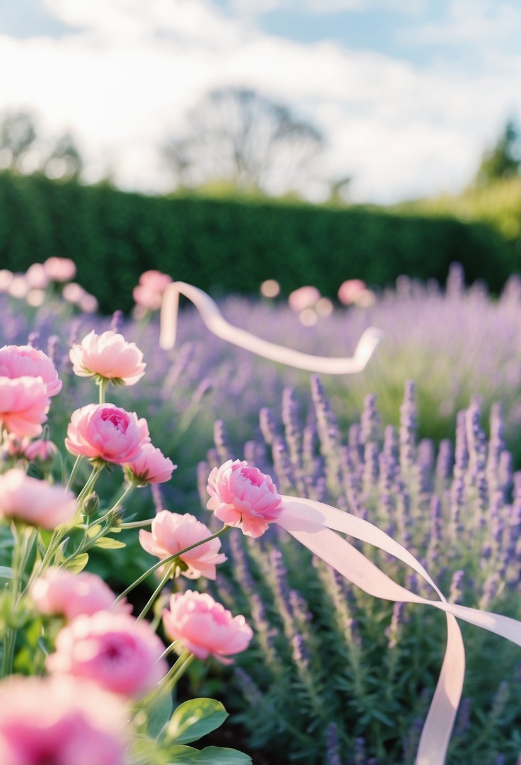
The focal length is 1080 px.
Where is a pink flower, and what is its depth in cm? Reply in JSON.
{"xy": [110, 652], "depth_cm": 63.3}
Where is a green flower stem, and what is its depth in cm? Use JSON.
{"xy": [168, 560], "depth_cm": 85.4}
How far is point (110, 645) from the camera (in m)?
0.634
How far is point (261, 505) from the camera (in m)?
0.830
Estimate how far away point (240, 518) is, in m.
0.851
